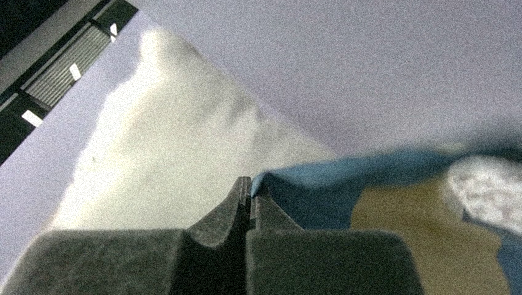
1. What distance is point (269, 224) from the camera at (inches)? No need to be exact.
3
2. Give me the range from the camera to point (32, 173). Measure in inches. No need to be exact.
27
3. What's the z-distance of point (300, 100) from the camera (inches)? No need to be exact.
35
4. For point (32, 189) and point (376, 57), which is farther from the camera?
point (32, 189)
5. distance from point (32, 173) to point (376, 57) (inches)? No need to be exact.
36
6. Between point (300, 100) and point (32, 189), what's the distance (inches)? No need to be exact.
31
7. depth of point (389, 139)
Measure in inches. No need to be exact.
33
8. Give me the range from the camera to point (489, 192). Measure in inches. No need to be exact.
23
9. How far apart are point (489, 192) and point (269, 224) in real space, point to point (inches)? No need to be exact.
28
